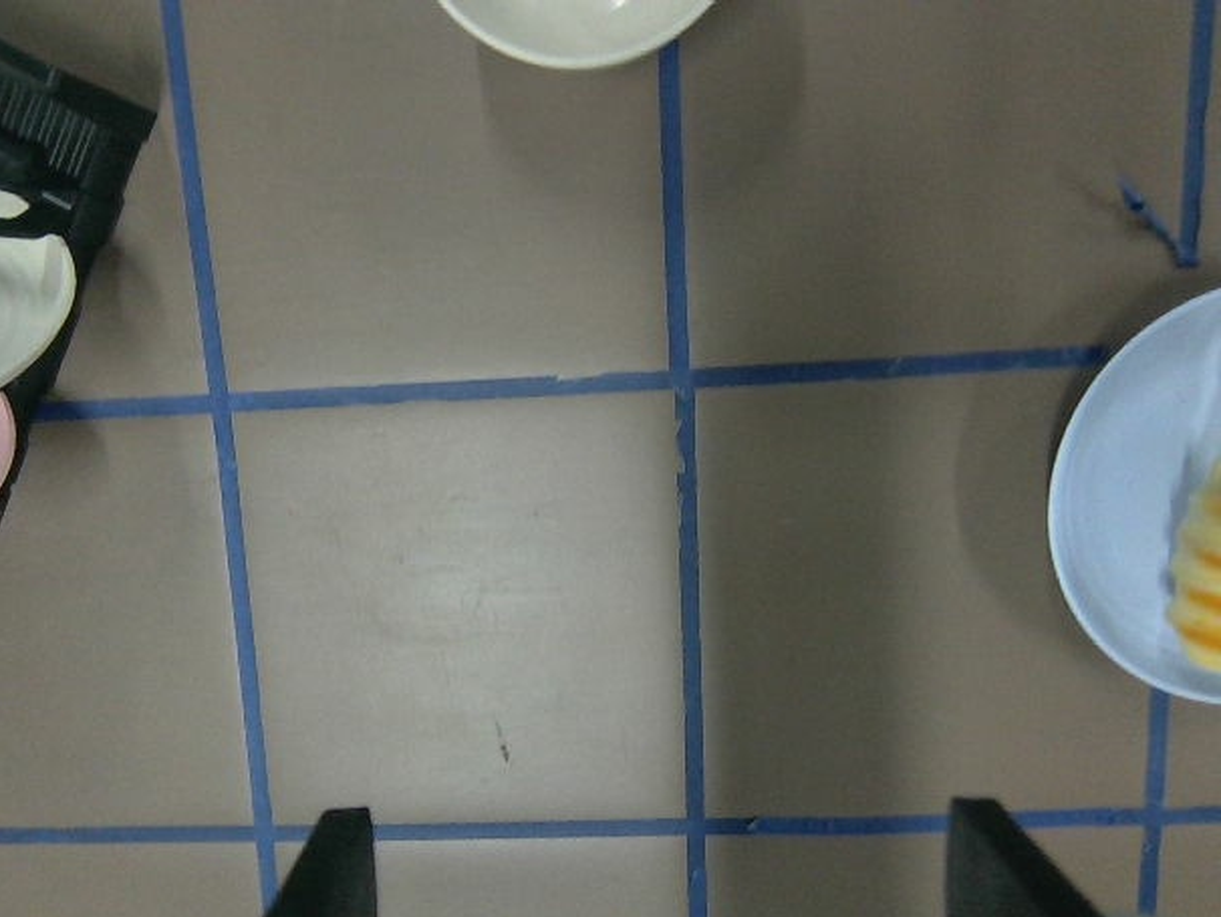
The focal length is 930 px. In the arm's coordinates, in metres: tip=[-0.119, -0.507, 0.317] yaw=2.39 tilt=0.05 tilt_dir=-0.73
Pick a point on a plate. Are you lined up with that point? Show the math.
Plate: pixel (1143, 438)
Spot straight below the gripper: (644, 526)
Gap right in the image ~ 0.243 m
Gap up in the image ~ 0.041 m
Image right, in the arm's axes = (cos(yaw), sin(yaw)) = (cos(2.39), sin(2.39)) = (-0.731, 0.683)
Image up, in the arm's axes = (-sin(yaw), cos(yaw)) = (-0.683, -0.731)
Move = gap right * image right + gap up * image up = 0.243 * (-0.731, 0.683) + 0.041 * (-0.683, -0.731) = (-0.206, 0.136) m
Goal = tip + move = (-0.119, -0.507) + (-0.206, 0.136) = (-0.325, -0.371) m
Length of the move = sqrt((-0.206)**2 + 0.136**2) = 0.247 m
Lined up (within 0.02 m)? 0.247 >= 0.02, so no
